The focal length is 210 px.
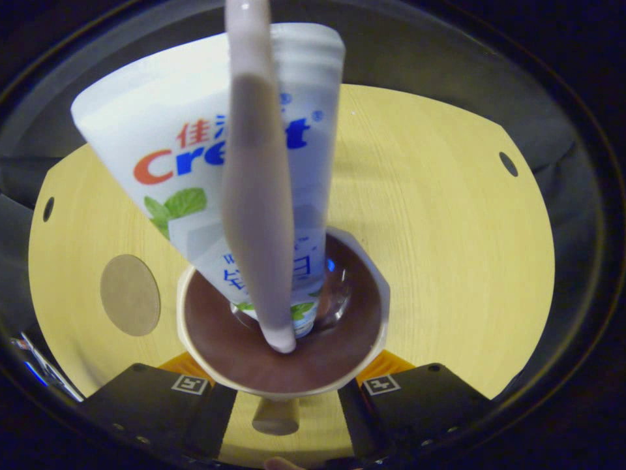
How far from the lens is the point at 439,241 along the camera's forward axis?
0.19m

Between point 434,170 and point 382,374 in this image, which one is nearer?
point 382,374

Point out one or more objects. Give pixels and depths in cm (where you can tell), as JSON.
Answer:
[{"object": "cup", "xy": [285, 352]}, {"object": "toothbrush", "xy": [257, 215]}, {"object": "toothpaste", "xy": [180, 163]}, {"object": "round coaster", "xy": [130, 295], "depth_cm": 14.3}]

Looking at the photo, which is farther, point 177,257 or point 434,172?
point 434,172

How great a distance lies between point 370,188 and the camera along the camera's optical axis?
20.0 centimetres

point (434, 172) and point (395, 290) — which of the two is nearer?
point (395, 290)

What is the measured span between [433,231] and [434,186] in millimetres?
63

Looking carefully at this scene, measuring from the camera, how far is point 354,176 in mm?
203

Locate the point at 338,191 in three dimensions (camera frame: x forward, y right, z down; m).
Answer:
(0.197, 0.025, -0.047)

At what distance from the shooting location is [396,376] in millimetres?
65

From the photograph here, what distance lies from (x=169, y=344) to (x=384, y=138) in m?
0.35

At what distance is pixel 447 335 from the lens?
0.550ft

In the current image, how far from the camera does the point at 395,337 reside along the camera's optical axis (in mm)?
164

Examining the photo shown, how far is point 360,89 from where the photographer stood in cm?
24.8

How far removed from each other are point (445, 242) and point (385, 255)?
0.257 ft

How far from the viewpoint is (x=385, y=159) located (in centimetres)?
21.2

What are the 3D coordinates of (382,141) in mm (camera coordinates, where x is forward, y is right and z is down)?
(220, 87, -127)

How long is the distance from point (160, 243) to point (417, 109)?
0.41 m
